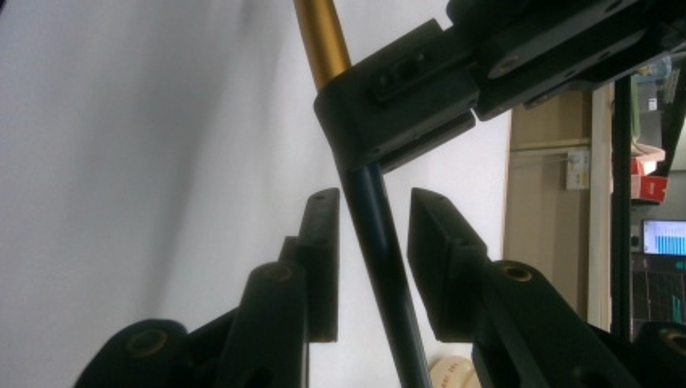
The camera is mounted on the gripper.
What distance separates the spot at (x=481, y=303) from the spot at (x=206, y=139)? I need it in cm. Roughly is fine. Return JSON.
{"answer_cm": 12}
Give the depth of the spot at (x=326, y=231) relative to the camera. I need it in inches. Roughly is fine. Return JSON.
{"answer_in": 3}
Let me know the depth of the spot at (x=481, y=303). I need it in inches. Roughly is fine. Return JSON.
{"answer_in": 3}
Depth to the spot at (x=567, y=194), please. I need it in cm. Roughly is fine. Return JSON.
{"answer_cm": 137}
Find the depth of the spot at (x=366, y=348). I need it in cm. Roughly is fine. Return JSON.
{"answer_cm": 23}
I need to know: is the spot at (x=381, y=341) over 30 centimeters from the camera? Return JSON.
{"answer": false}
